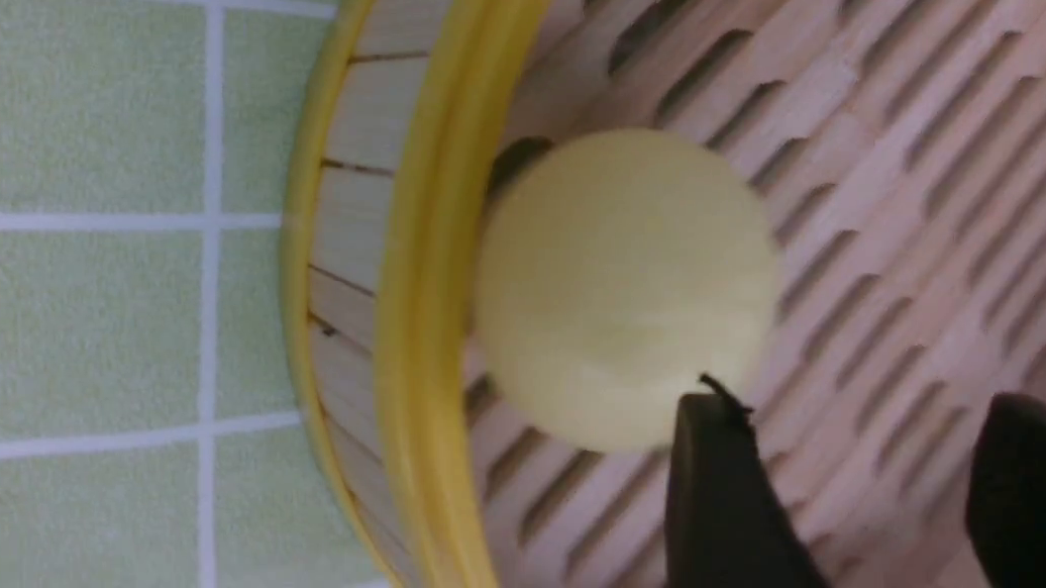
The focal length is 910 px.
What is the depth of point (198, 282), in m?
0.169
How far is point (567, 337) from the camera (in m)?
0.138
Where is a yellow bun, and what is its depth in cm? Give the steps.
Location: (629, 268)
Edges: (621, 131), (632, 449)
Size in pixels = √((632 - 621)² + (449 - 131)²) = 318 px
Real size ≈ 5.1 cm
Depth = focal length · real size / size in pixels = 910 · 5.1 / 318 = 14.6 cm
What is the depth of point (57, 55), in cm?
15.3
